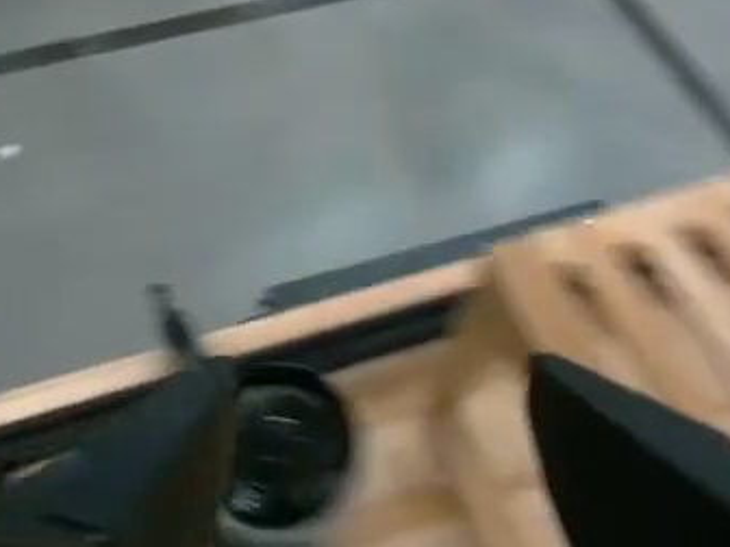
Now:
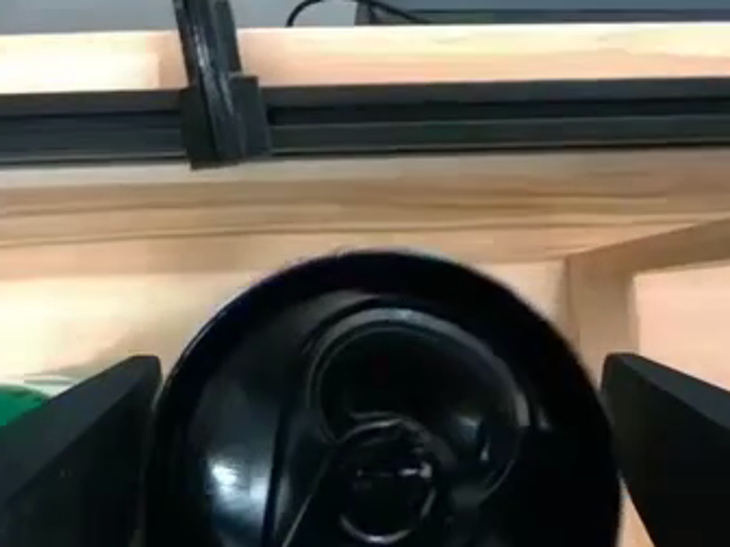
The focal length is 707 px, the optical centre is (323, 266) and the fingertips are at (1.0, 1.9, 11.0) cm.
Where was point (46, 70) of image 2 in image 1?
[91, 387]
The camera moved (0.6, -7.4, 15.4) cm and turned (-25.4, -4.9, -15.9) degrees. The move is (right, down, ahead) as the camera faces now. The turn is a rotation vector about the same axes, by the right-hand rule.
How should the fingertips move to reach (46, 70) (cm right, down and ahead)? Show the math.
In image 1: (91, 387)
Lens distortion: small
Corrected for the turn = (91, 387) rotated by (25.4, 4.9, 15.9) degrees = (168, 10)
Parallax in x = 168 − 46 = 122 px
Pixels from centre = 168 − 323 = -155 px
Depth = (focal length × move right − pixels from centre × move ahead) ÷ parallax = (707 × 0.6 − (-155) × 15.4) ÷ 122 = (424.2 − (-2387)) ÷ 122 = 2811.2 ÷ 122 = 23.0 cm
Right of the camera = (x − centre x) × depth ÷ focal length = (46 − 323) × 23.0 ÷ 707 = -9.0 cm
Down from the camera = (y − centre y) × depth ÷ focal length = (70 − 266) × 23.0 ÷ 707 = -6.4 cm
Offset = (right, down, depth) − fingertips = (-9.0, -6.4, 23.0) − (1.0, 1.9, 11.0) = (-10.0, -8.3, 12.0) cm
Would the fingertips close on that exact spot? no
